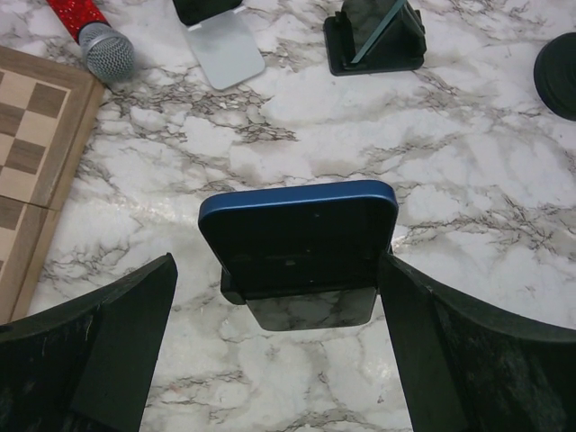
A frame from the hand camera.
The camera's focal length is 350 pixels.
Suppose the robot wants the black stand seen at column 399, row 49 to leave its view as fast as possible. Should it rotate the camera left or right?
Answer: Left.
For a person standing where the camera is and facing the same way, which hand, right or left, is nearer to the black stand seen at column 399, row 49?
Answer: Right.
